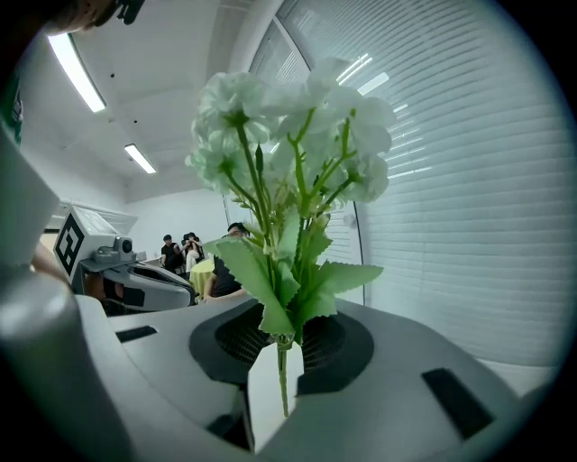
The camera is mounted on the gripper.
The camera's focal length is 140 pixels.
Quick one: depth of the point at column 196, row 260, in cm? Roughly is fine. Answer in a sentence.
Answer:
The depth of the point at column 196, row 260 is 318 centimeters.
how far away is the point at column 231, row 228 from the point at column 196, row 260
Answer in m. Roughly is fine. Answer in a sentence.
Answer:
A string stretched from the point at column 196, row 260 to the point at column 231, row 228 would measure 2.90 meters.
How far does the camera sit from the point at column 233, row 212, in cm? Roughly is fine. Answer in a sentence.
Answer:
From the viewpoint of this photo, the point at column 233, row 212 is 230 centimeters away.
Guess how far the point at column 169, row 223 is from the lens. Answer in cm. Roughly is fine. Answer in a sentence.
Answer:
The depth of the point at column 169, row 223 is 310 centimeters.
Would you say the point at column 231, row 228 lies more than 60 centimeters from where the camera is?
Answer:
Yes
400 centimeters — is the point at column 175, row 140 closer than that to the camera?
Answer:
Yes
